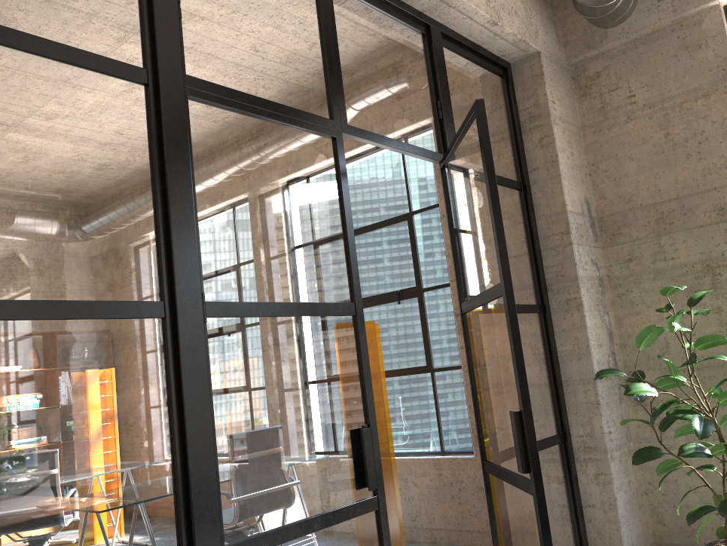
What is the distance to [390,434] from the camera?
15.2 ft

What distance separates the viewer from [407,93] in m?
3.32

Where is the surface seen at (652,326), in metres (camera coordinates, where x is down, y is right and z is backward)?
(0.27, 1.47, -3.40)

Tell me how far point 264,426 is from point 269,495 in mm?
223

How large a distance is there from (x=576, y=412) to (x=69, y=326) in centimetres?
297

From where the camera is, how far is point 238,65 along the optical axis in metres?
2.48

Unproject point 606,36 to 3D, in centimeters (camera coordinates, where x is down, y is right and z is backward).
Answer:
(-150, 154, -423)

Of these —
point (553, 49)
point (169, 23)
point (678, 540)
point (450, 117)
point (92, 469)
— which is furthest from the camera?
point (553, 49)

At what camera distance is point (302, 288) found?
2.51 meters

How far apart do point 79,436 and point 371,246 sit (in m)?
3.97

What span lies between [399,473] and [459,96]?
2.98m

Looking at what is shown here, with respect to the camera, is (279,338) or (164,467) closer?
(164,467)

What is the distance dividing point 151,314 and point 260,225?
22.4 inches

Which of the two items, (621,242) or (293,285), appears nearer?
(293,285)

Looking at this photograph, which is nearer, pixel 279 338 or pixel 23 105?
pixel 23 105

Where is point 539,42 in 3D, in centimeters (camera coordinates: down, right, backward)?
(-142, 109, -413)

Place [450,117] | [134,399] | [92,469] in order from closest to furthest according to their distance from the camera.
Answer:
1. [92,469]
2. [134,399]
3. [450,117]

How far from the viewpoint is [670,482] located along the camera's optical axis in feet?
12.9

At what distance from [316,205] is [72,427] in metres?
1.26

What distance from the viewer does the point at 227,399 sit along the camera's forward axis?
2156mm

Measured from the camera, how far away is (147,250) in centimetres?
204

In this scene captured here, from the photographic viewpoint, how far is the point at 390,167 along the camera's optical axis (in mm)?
5505

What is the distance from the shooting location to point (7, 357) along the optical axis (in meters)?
1.68
